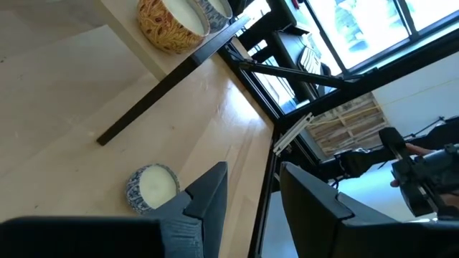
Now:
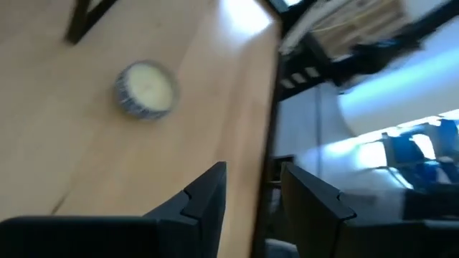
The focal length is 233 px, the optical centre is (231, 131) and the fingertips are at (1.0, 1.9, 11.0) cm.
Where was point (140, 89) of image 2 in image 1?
[149, 189]
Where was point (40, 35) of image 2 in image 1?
[78, 138]
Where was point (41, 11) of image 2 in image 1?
[85, 118]
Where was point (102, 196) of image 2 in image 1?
out of view
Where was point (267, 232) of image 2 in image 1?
out of view
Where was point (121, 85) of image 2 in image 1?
[135, 185]
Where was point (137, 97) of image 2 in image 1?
[144, 196]
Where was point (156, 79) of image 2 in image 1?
[164, 180]
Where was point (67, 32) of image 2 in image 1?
[100, 136]
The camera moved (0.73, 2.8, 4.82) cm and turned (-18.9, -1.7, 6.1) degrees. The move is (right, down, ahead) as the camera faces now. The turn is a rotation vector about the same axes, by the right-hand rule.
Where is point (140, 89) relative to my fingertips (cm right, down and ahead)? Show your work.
Same point in image 1: (149, 189)
Lens distortion: small
Without the rotation = (149, 189) rotated by (18.9, 1.7, -6.1) degrees = (161, 119)
Shift in y = 119 − 89 = 30 px
Pixels from centre = 119 − 131 = -12 px
Depth = (focal length × move down − pixels from centre × move ahead) / shift = (233 × 2.8 − (-12) × 4.82) / 30 = (652.4 − (-57.84)) / 30 = 710.24 / 30 = 23.7 cm
Right of the camera = (x − centre x) × depth / focal length = (140 − 231) × 23.7 / 233 = -9.3 cm
Down from the camera = (y − centre y) × depth / focal length = (89 − 131) × 23.7 / 233 = -4.3 cm
From the fingertips = (right, down, depth) − fingertips = (-9.3, -4.3, 23.7) − (1.0, 1.9, 11.0) = (-10.3, -6.2, 12.7) cm
Would closing now pinch that exact spot? no
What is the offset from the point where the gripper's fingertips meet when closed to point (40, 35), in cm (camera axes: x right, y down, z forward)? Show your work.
Same point in image 1: (78, 138)
Lens distortion: small
Without the rotation = (78, 138) rotated by (18.9, 1.7, -6.1) degrees = (80, 76)
Shift in y = 76 − 35 = 41 px
Pixels from centre = 76 − 131 = -55 px
Depth = (focal length × move down − pixels from centre × move ahead) / shift = (233 × 2.8 − (-55) × 4.82) / 41 = (652.4 − (-265.1)) / 41 = 917.5 / 41 = 22.4 cm
Right of the camera ≈ -18.6 cm
Down from the camera ≈ -9.4 cm
From the fingertips = (right, down, depth) − fingertips = (-18.6, -9.4, 22.4) − (1.0, 1.9, 11.0) = (-19.6, -11.3, 11.4) cm
Would closing now pinch that exact spot? no
